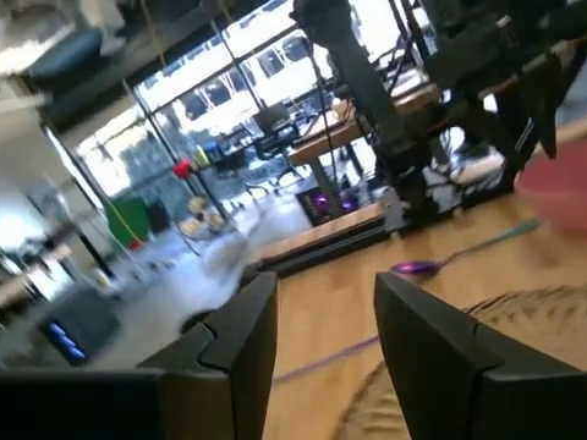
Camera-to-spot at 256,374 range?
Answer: 7.6 cm or so.
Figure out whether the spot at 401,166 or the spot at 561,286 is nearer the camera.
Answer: It looks like the spot at 561,286 is nearer.
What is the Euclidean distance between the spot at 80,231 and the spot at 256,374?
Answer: Just about 512.6 cm.
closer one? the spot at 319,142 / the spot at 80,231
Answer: The spot at 319,142 is nearer.
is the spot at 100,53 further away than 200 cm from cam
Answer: Yes
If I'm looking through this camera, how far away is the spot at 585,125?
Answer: Somewhere near 69.7 cm.
